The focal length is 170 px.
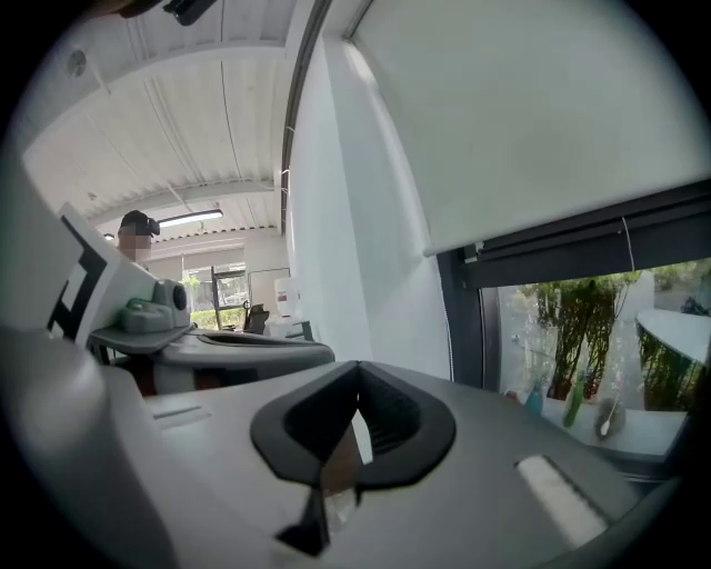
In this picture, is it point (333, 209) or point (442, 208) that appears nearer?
point (442, 208)

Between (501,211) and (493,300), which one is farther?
(493,300)

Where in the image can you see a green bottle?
[574, 399]

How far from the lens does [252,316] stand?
8.631ft

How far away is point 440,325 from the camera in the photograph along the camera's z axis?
383mm

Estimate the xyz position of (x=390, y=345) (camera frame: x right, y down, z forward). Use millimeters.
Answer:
(67, 127, 322)

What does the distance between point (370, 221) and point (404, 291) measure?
0.537 feet

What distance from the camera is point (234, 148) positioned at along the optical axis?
1422 millimetres

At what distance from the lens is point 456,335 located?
38.2cm

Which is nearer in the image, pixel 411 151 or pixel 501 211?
pixel 501 211

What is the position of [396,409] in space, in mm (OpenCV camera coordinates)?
(18, 59, 66)

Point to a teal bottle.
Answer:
(537, 397)

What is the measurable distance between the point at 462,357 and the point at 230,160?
290.4cm

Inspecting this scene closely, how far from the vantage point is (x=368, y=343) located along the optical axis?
314 millimetres

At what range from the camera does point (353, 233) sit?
0.315 m

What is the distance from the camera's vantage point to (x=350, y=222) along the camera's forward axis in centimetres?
32.1

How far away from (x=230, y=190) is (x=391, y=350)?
3.071m

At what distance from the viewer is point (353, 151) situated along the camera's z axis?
0.338 metres

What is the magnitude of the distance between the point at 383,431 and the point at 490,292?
51.2cm
